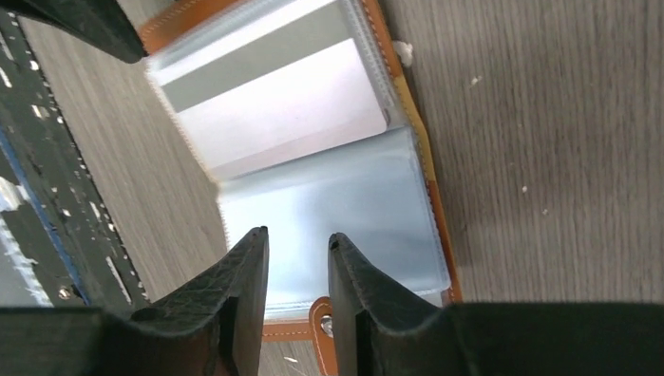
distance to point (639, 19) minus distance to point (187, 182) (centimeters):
-8.6
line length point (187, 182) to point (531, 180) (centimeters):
15.9
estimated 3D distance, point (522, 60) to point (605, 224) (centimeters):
6.7
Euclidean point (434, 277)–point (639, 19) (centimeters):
10.4
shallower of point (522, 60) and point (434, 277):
point (522, 60)
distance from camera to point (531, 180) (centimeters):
15.5
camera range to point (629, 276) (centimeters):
15.8
